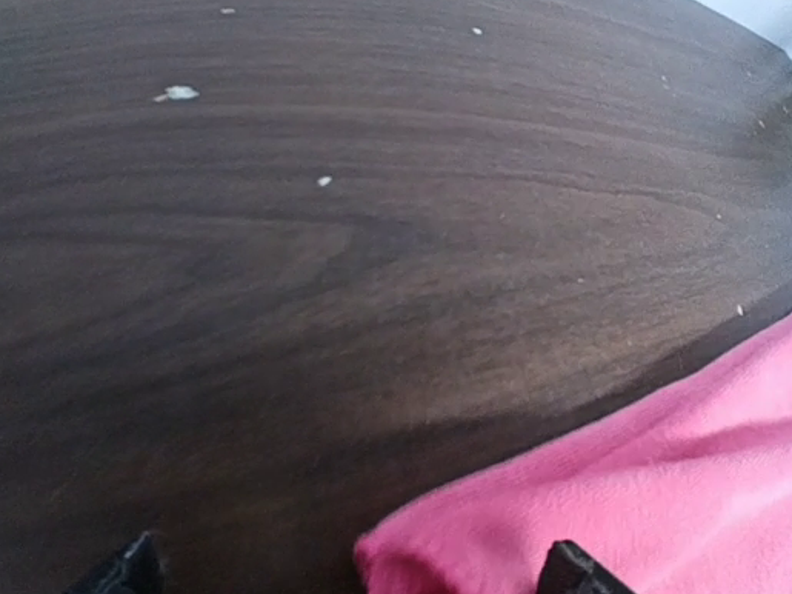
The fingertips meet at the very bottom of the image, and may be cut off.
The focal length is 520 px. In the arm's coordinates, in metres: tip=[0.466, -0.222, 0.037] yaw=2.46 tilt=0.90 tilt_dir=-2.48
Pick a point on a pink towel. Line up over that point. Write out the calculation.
Pink towel: at (692, 491)
Where the gripper would land: (326, 568)
Gap right in the picture ≈ 0.107 m
Gap up in the picture ≈ 0.012 m
Picture right, in the arm's axes = (cos(yaw), sin(yaw)) = (cos(2.46), sin(2.46)) = (-0.777, 0.630)
Picture up, in the arm's axes = (-sin(yaw), cos(yaw)) = (-0.630, -0.777)
Move = gap right × picture right + gap up × picture up = 0.107 × (-0.777, 0.630) + 0.012 × (-0.630, -0.777) = (-0.091, 0.058) m
Target = tip + move = (0.466, -0.222) + (-0.091, 0.058) = (0.375, -0.164) m
Distance to move = √((-0.091)² + 0.058²) = 0.108 m
Lined up before the move (within 0.02 m)? 0.108 ≥ 0.02, so no
